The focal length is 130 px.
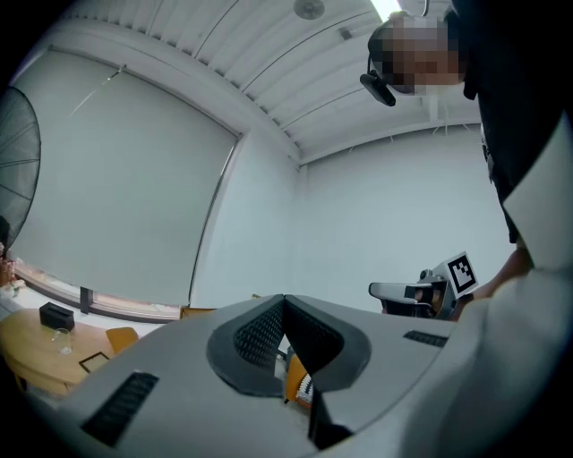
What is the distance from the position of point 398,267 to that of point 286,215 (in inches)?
52.00

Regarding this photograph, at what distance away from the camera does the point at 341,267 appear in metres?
1.277

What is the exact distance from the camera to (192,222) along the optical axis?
1.005 meters

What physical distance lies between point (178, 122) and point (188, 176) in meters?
0.553

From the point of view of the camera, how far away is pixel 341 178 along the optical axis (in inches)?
60.12

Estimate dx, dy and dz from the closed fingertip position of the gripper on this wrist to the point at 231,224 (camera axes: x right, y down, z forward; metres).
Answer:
(-0.470, -0.097, 1.010)

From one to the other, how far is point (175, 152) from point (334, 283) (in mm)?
1911

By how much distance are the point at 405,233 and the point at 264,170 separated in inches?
61.40

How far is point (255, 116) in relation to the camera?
1218 mm

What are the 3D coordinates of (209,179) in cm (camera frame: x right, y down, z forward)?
(-70.4, -46.3, 111.7)

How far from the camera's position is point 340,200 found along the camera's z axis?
146.7 cm

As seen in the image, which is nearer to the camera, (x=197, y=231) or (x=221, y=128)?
(x=197, y=231)

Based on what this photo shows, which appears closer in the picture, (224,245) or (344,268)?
(224,245)

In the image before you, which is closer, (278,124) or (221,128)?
(221,128)

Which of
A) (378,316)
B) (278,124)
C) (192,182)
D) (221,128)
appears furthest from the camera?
(278,124)

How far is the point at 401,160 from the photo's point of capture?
1.108 meters

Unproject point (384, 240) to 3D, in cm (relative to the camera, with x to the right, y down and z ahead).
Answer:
(92.6, 10.4, 109.1)

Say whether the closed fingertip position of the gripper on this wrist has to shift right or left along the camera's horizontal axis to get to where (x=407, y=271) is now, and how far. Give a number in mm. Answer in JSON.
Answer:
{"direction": "right", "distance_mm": 1046}

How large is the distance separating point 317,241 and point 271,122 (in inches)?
61.33

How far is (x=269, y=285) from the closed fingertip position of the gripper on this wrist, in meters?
1.402

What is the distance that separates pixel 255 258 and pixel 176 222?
765 millimetres

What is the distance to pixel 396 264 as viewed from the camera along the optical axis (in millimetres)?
974

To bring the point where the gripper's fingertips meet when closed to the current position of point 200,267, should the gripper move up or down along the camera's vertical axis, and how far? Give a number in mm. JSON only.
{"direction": "down", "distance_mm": 260}

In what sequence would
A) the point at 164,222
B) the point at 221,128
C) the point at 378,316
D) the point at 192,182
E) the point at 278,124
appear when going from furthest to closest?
the point at 278,124 → the point at 221,128 → the point at 192,182 → the point at 164,222 → the point at 378,316

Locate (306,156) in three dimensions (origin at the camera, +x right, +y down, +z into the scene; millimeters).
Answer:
(310, -1050, 1786)

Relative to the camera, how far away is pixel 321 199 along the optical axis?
1.627m

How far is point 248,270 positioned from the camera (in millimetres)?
1213
